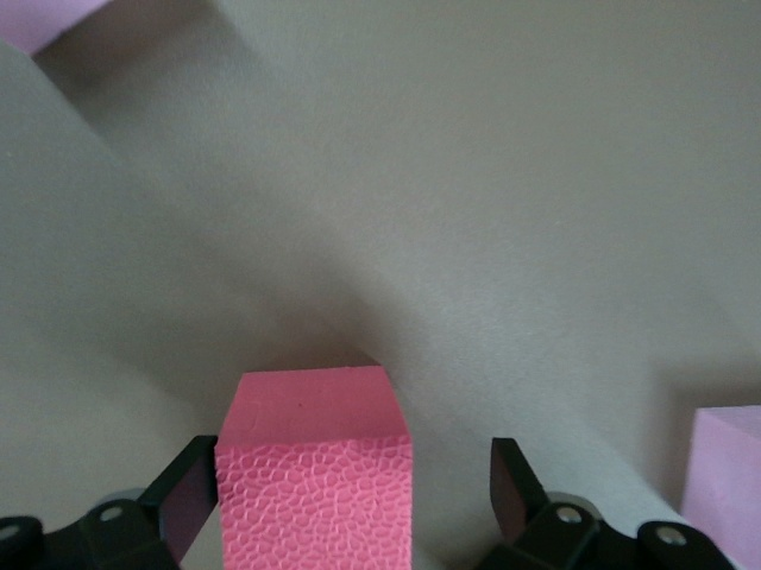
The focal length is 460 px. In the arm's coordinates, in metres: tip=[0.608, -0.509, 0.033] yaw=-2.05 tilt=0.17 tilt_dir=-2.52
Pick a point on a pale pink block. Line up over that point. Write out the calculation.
Pale pink block: at (722, 492)
Spot straight below the gripper: (355, 463)
Gap right in the picture ≈ 0.177 m
Gap up in the picture ≈ -0.048 m
Picture right, in the arm's axes = (cos(yaw), sin(yaw)) = (cos(-2.05), sin(-2.05)) = (-0.461, -0.887)
Picture up, in the arm's axes = (-sin(yaw), cos(yaw)) = (0.887, -0.461)
Move = gap right × picture right + gap up × picture up = 0.177 × (-0.461, -0.887) + (-0.048) × (0.887, -0.461) = (-0.124, -0.135) m
Goal = tip + move = (0.608, -0.509) + (-0.124, -0.135) = (0.484, -0.644) m
Length of the move = √((-0.124)² + (-0.135)²) = 0.183 m
Lined up to begin with (within 0.02 m)? 0.183 ≥ 0.02, so no
